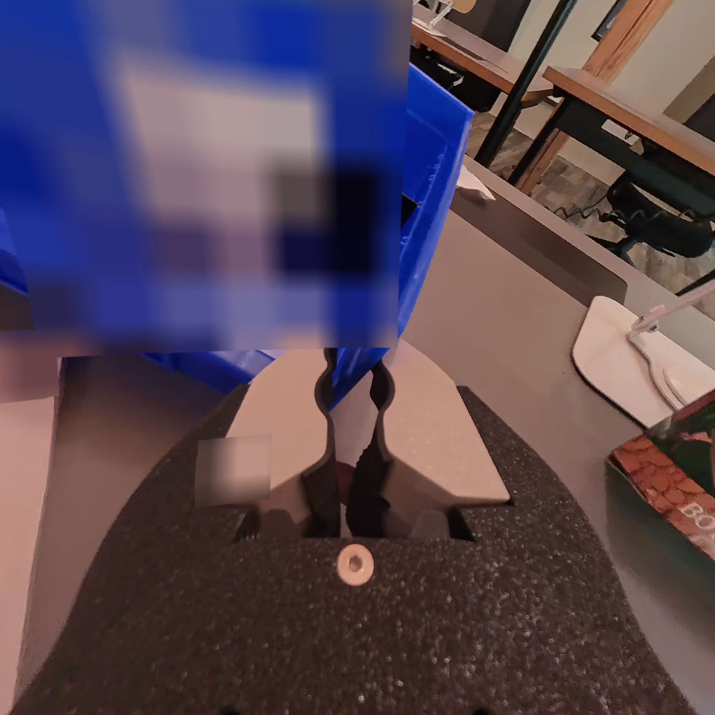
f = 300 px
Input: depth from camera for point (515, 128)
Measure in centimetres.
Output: Around 343 centimetres.
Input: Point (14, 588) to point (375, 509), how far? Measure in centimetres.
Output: Roughly 14 centimetres in a straight line.
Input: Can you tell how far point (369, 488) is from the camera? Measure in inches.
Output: Roughly 6 inches.
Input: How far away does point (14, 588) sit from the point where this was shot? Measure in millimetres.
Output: 105 millimetres or so.
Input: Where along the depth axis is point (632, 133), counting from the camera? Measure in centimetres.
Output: 121 centimetres from the camera.
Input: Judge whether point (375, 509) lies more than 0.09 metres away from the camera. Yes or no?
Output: Yes.
